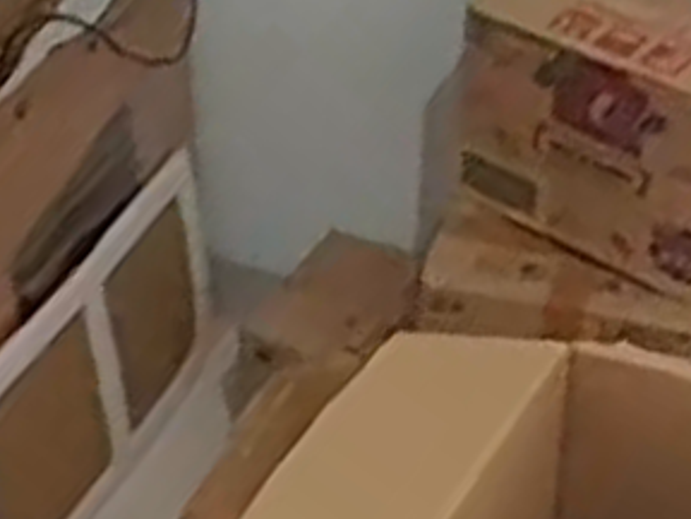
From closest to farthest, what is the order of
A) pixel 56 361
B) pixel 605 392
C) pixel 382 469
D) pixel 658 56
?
pixel 605 392, pixel 382 469, pixel 658 56, pixel 56 361

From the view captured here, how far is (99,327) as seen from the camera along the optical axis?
7.008 ft

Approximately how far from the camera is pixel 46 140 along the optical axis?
2039 mm

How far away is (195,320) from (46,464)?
0.339 meters

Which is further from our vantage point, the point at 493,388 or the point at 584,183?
the point at 584,183

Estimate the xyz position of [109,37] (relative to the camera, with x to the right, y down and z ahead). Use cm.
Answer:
(-27.1, -25.3, 217.0)

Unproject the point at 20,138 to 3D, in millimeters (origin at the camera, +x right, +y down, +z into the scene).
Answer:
(-340, -126, 1974)

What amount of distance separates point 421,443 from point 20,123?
29.18 inches

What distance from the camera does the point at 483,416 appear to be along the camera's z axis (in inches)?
53.88

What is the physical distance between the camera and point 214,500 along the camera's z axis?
1.806 metres

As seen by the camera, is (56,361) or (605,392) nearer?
(605,392)

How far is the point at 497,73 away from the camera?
78.66 inches

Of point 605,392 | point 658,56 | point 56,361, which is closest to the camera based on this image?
point 605,392

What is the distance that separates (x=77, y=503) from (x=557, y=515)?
941 millimetres

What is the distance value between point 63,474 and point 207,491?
342 mm

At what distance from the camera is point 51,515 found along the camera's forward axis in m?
2.107

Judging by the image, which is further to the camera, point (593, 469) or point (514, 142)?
point (514, 142)

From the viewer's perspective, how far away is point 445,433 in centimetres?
139.4

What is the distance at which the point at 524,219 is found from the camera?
2.071 meters

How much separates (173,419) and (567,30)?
2.218 feet

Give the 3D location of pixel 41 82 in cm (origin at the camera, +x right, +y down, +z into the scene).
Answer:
(-32.7, -18.9, 203.6)

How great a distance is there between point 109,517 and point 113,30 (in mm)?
569

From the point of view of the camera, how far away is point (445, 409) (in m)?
1.385
